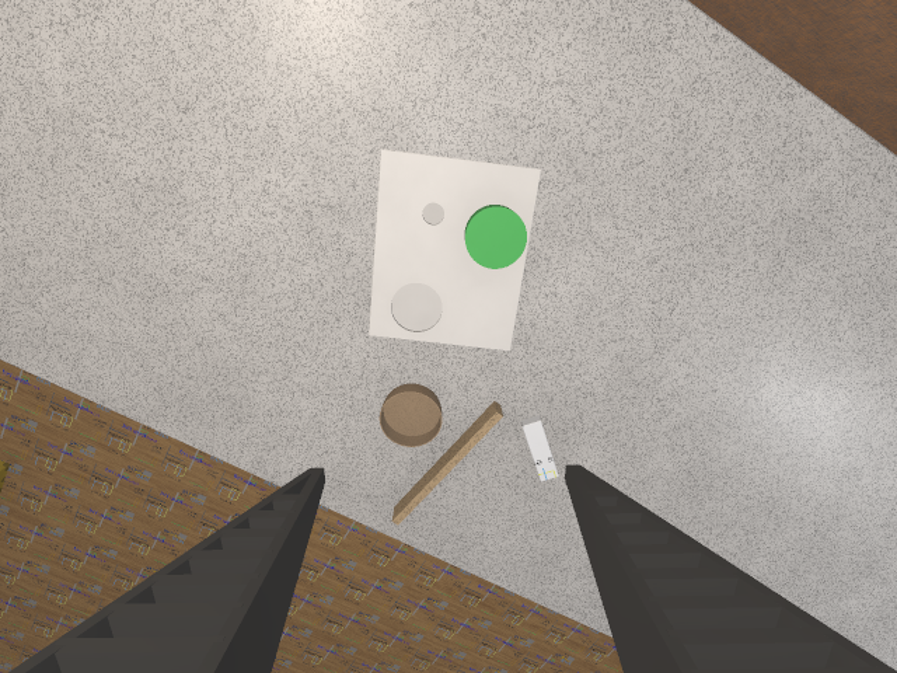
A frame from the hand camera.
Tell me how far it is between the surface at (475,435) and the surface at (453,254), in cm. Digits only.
18
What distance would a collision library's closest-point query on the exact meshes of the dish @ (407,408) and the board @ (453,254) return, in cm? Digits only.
5
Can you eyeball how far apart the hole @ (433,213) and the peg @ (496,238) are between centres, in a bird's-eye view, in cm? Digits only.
6
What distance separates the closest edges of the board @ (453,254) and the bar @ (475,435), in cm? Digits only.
6
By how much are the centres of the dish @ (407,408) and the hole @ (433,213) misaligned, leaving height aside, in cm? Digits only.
20
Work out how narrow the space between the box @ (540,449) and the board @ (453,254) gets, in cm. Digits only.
8
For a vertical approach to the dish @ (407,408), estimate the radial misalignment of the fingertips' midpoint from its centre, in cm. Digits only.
16
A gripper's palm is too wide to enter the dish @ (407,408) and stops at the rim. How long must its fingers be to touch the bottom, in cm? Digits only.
2
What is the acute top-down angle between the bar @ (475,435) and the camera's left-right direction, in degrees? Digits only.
51
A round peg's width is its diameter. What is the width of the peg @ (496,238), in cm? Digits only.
5
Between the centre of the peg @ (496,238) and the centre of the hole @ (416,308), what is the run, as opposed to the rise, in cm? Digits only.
10
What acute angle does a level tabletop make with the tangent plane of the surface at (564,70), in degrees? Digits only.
0
